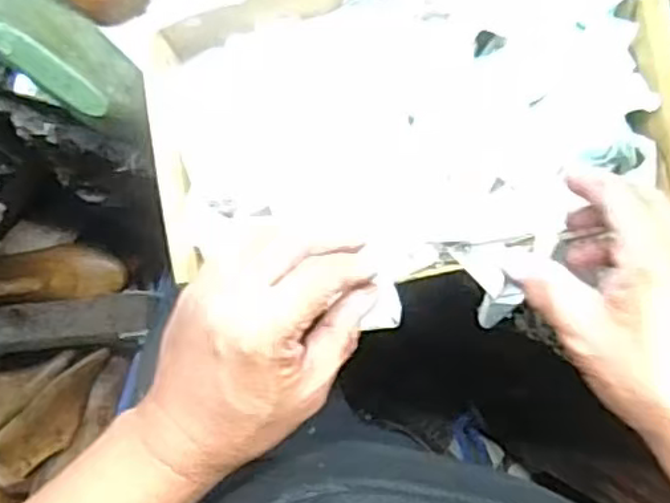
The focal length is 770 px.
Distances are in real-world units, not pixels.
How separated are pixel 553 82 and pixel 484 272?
13.8cm

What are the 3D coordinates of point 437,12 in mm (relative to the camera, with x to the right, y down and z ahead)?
(64, -154, 503)

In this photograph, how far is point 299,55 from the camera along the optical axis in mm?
506

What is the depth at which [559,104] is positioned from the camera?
0.515 metres

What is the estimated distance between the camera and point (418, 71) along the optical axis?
0.513 meters

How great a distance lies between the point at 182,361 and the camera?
0.380 metres

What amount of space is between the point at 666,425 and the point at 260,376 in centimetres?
18.4

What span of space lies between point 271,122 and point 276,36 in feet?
0.183

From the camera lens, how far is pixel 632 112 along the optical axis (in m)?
0.505

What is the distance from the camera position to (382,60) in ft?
1.669

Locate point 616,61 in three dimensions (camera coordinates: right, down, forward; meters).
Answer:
(0.175, -0.120, 0.501)

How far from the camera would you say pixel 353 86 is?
20.14 inches

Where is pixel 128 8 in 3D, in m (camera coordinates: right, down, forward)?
(-0.159, -0.186, 0.578)

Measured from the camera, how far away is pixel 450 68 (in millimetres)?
514

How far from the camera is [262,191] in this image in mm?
514
